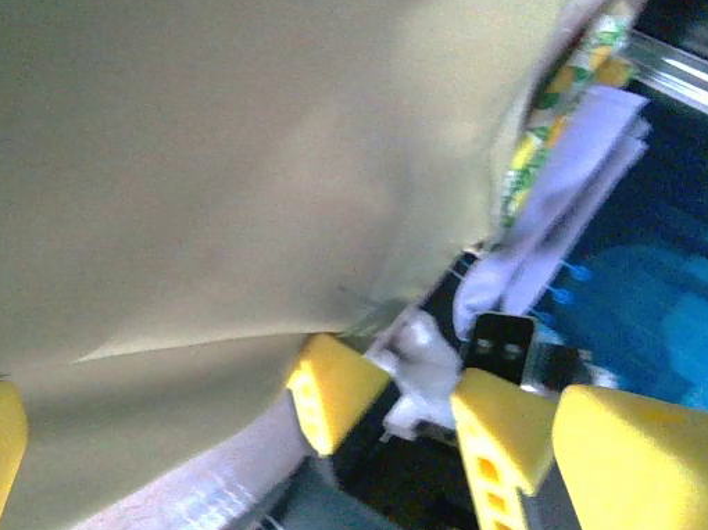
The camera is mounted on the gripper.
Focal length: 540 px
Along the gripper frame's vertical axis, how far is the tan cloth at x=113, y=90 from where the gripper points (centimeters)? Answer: 5.3cm up
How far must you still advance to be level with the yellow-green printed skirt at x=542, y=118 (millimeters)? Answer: approximately 303mm
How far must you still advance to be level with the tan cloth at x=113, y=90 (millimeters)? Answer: approximately 11mm
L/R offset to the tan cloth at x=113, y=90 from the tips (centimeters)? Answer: 2.6cm left
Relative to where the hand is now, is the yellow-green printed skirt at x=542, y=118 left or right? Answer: right
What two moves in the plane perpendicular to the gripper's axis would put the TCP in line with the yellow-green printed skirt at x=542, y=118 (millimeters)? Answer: 179mm right / 39mm down
